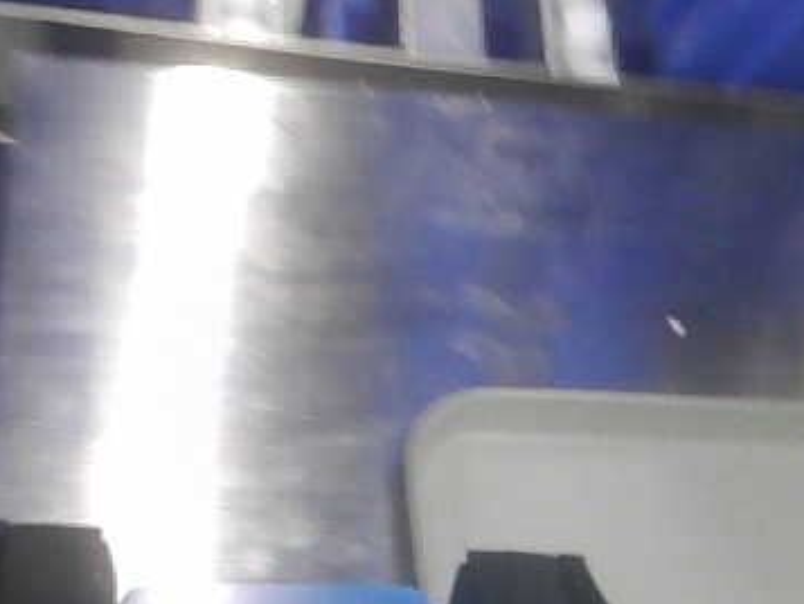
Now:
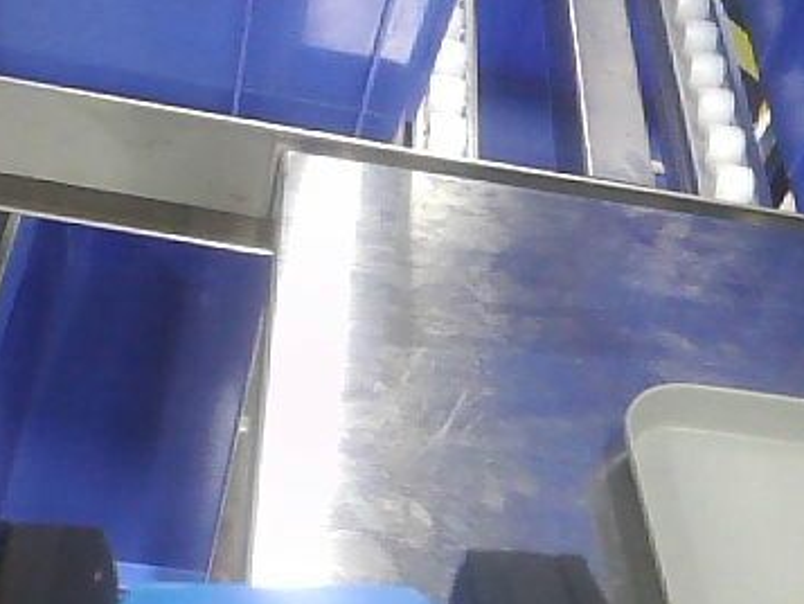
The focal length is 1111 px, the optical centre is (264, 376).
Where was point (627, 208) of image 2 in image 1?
[445, 102]
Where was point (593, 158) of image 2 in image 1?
[411, 29]
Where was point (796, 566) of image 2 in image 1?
out of view
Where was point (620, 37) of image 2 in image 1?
out of view
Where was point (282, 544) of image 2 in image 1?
out of view
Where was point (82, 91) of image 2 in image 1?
out of view
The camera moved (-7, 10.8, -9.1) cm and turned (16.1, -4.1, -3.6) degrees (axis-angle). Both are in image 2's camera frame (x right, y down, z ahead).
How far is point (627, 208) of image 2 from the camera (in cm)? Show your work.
Match in image 1: (445, 102)
Lens distortion: small
Corrected for the turn = (445, 102) rotated by (-16.1, 4.1, 3.6) degrees = (529, 432)
Disparity in y = 432 − 208 = 224 px
Pixels from centre = 432 − 376 = 56 px
Depth = (focal length × move down − pixels from centre × move ahead) ÷ disparity = (1111 × 10.8 − 56 × (-9.1)) ÷ 224 = (11998.8 − (-509.6)) ÷ 224 = 12508.4 ÷ 224 = 55.8 cm
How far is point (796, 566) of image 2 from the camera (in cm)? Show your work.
Match in image 1: out of view, so can't triangulate
Depth ≈ 40.2 cm
